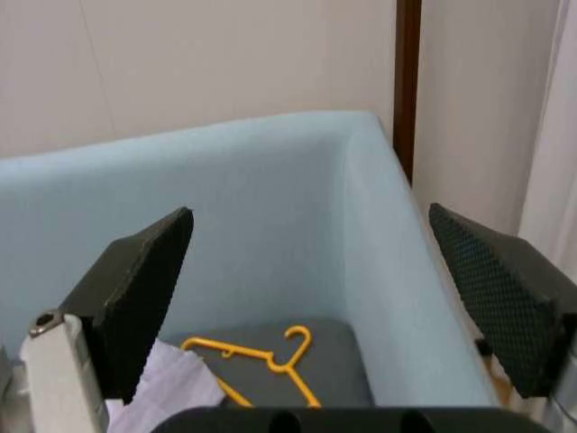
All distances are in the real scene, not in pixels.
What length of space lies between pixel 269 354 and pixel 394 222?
33.7cm

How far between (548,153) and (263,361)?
76.4 cm

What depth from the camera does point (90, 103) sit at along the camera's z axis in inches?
28.76

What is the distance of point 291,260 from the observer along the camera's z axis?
714 millimetres

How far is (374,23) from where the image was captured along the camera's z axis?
2.279ft

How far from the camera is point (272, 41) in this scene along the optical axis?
2.293 ft

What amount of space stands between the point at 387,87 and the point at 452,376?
1.855ft

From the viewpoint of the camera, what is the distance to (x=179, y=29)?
685 mm

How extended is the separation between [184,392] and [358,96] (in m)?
0.63

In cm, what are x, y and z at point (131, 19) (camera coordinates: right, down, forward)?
(-36.2, -34.6, 67.7)

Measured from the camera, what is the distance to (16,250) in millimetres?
708

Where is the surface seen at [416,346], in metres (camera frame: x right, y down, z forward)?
(0.167, 0.124, 0.372)

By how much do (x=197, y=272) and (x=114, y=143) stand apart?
315 millimetres

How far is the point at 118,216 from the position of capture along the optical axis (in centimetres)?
68.8

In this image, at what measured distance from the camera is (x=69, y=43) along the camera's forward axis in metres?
0.69

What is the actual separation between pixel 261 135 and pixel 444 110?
48.8cm

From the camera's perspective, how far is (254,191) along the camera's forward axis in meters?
0.67

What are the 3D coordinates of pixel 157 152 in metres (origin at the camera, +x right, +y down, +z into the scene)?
(-0.304, -0.116, 0.686)
